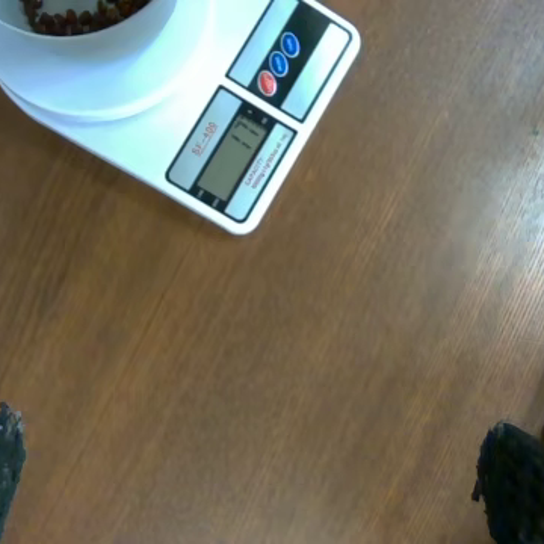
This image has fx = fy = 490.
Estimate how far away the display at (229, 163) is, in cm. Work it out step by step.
Real size: about 5.1 cm
Opposite edges: (212, 193), (254, 121)
Apparent size = sqrt((254 - 212)^2 + (193 - 121)^2) = 83 px
Distance from the camera = focal length * real size / apparent size = 490 * 5.1 / 83 = 30.1 cm
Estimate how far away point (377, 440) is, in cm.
29.9
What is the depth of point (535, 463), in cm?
8.1
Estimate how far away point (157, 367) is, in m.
0.304
